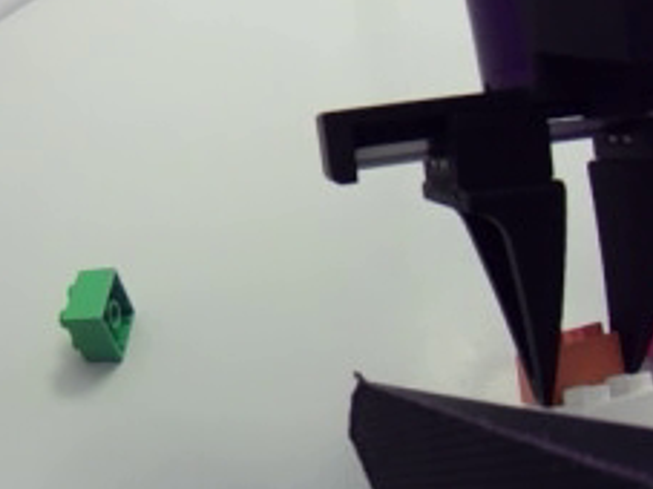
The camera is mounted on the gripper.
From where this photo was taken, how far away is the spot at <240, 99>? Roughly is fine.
17 in
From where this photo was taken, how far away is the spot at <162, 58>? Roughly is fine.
20 in
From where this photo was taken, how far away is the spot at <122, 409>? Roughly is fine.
10 in
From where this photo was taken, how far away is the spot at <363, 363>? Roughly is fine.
11 in
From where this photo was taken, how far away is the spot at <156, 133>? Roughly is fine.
17 in
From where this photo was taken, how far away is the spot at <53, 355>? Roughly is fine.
12 in
